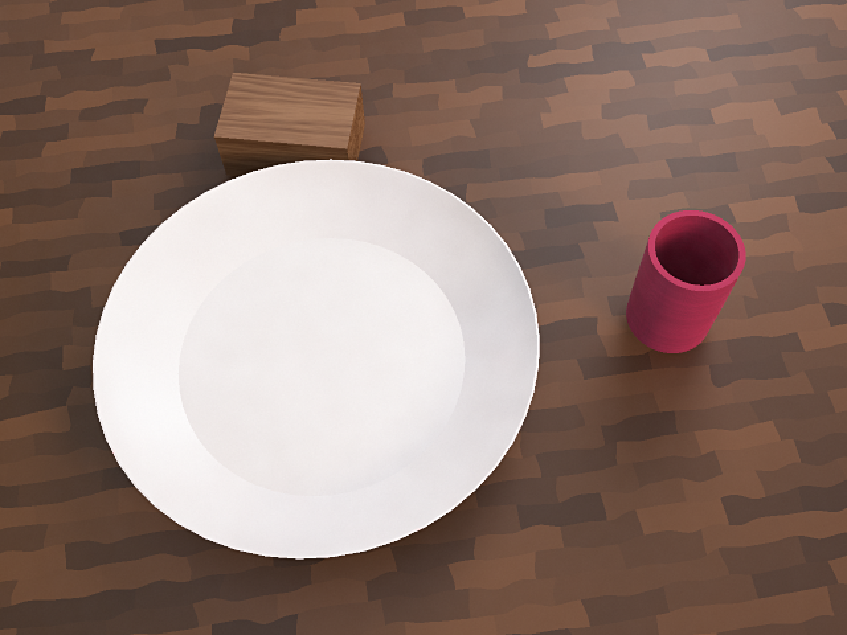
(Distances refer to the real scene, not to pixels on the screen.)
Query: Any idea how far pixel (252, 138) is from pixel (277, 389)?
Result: 15.1 centimetres.
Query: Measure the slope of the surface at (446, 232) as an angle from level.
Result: 33°.
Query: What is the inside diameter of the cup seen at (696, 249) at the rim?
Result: 4.1 centimetres.
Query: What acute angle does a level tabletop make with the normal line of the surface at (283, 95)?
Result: 90°.
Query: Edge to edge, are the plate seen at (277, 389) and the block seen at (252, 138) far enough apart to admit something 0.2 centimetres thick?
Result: Yes.
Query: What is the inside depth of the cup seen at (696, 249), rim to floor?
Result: 6.0 centimetres.
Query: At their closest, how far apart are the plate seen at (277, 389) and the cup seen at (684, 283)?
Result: 5.5 centimetres.
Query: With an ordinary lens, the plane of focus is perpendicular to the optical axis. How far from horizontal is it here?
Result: 29°.
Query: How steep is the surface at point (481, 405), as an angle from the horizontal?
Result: 31°.
